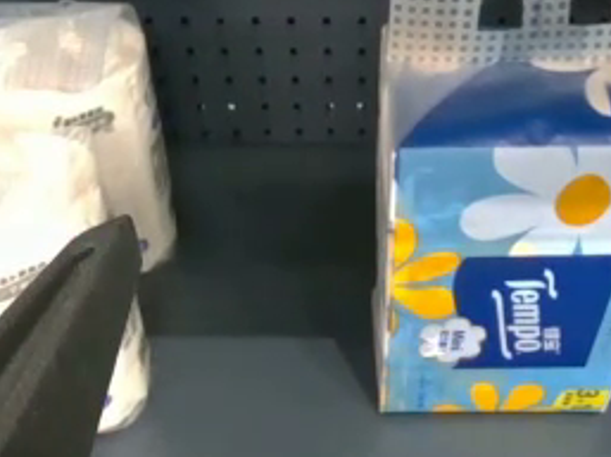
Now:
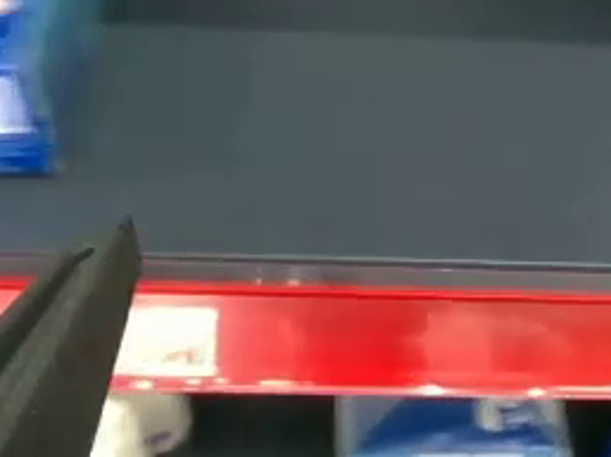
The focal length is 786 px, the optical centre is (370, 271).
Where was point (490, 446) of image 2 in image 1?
[604, 138]
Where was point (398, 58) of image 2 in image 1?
out of view
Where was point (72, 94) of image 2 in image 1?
out of view
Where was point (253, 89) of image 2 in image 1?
out of view
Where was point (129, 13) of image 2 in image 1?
out of view
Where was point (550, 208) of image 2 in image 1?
out of view
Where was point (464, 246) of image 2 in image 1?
out of view
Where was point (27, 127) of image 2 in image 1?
out of view
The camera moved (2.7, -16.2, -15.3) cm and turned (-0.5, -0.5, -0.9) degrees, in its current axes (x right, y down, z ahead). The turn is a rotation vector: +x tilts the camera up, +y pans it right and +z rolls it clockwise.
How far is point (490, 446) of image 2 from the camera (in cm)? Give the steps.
Match in image 1: (604, 138)
Lens distortion: small
With the camera's turn undone = (604, 138) rotated by (0.5, 0.5, 0.9) degrees = (614, 134)
Shift in y = 134 - 446 = -312 px
Pixels from centre = 134 - 271 = -137 px
Depth = (focal length * move down - pixels from centre * move ahead) / shift = (786 * (-16.2) - (-137) * (-15.3)) / (-312) = (-12733.2 - 2096.1) / (-312) = -14829.3 / (-312) = 47.5 cm
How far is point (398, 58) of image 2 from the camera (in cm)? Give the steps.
Match in image 1: out of view, so can't triangulate
Depth by eye ~ 34.8 cm
